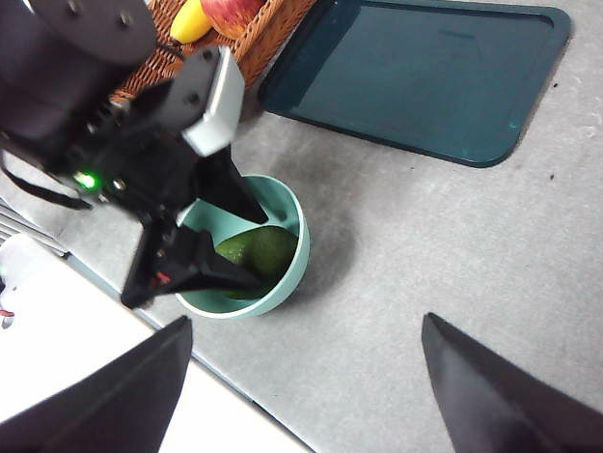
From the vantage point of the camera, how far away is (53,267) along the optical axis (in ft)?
1.590

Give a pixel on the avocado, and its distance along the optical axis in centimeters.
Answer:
(262, 248), 33.1 centimeters

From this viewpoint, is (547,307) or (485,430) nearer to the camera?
(485,430)

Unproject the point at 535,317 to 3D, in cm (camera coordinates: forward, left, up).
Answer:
(28.4, -15.3, -5.9)

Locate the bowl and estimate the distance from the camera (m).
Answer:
[301, 236], 0.316 m

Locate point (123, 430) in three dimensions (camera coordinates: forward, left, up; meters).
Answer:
(0.087, 0.035, -0.040)

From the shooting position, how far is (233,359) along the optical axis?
1.170 feet

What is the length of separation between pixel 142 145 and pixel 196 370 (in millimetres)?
208

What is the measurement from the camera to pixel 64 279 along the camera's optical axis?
1.542 feet

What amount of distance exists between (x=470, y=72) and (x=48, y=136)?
0.329 metres

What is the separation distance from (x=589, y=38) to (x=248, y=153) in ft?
1.034

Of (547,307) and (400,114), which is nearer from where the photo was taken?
(547,307)

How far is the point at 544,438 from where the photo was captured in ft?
0.226

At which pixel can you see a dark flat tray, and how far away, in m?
(415, 71), 0.402 m

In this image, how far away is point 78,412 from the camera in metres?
0.076

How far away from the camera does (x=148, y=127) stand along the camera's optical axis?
22.8 centimetres

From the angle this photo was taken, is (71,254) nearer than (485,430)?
No

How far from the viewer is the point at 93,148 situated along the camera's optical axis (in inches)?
8.79

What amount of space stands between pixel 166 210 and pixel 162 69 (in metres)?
0.356

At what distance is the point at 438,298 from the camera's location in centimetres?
31.3
